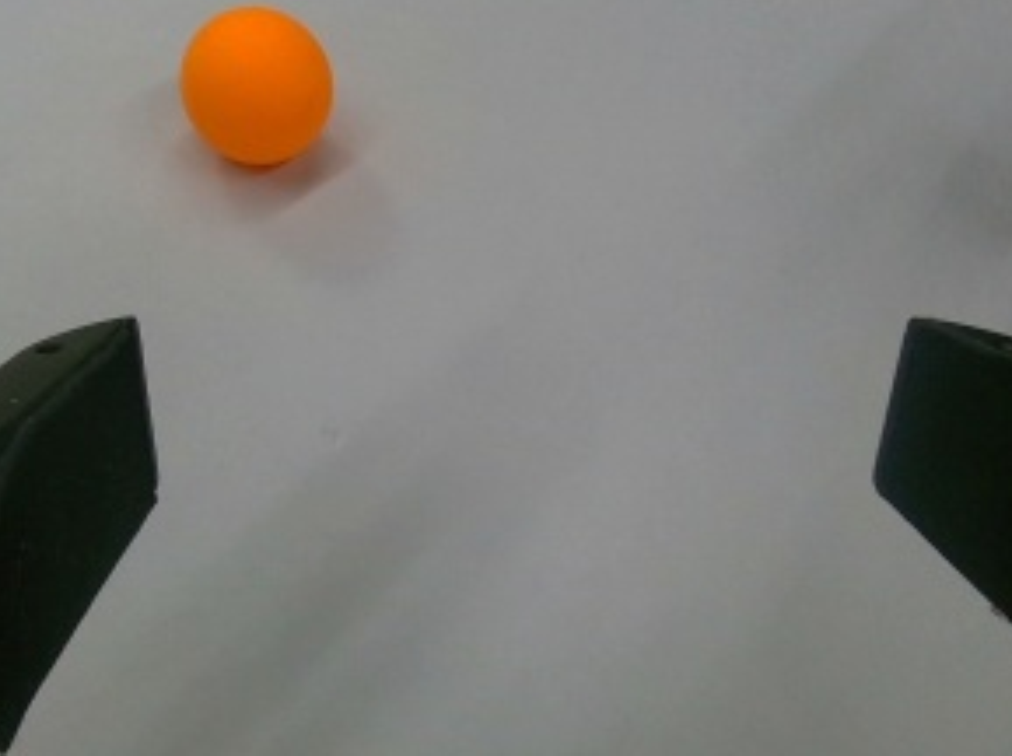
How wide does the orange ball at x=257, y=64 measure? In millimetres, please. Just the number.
39

